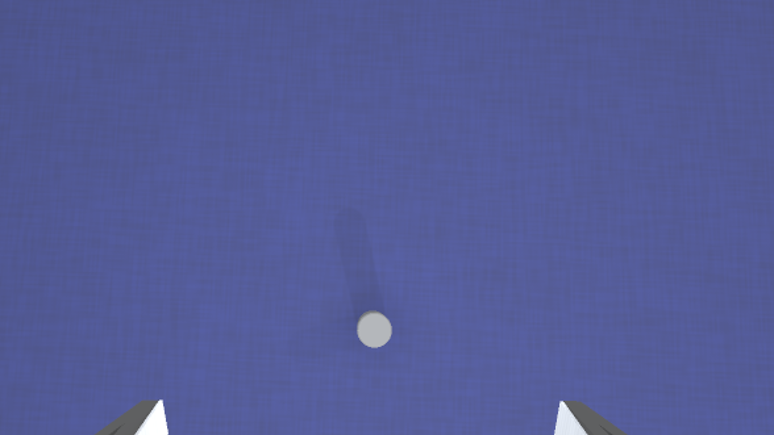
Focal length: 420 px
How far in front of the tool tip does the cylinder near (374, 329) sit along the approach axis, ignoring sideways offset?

9 inches

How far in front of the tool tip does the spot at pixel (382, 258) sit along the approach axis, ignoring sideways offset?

12 inches

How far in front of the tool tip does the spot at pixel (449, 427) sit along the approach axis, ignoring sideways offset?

9 inches

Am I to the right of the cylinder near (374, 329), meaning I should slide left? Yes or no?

no

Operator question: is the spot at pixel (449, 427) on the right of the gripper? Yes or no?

yes

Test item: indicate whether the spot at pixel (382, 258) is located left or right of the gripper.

right

